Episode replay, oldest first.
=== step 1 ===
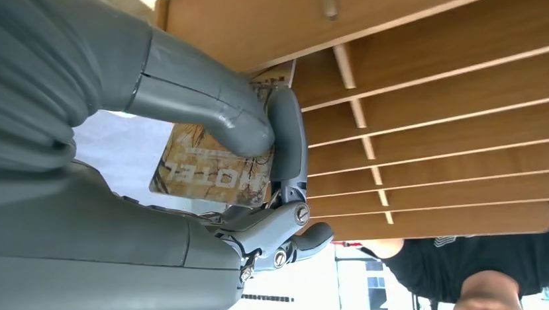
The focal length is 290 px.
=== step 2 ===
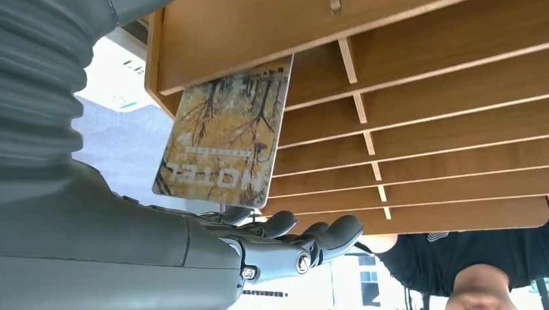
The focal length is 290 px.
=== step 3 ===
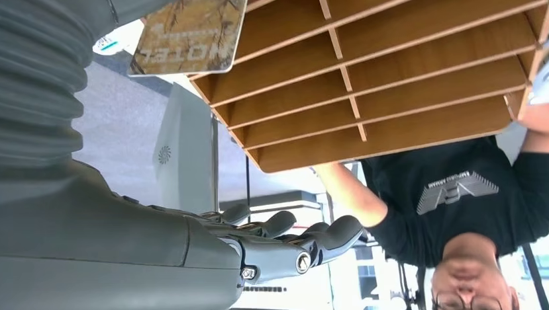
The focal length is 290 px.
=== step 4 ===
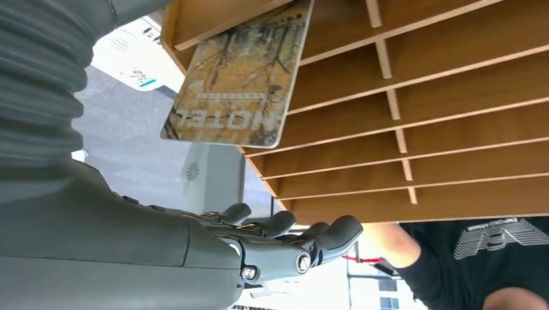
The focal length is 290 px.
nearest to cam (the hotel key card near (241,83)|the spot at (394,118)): the hotel key card near (241,83)
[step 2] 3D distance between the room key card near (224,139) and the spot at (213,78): 0.034 metres
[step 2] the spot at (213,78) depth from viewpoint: 0.139 metres
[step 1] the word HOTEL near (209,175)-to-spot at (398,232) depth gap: 0.079 metres
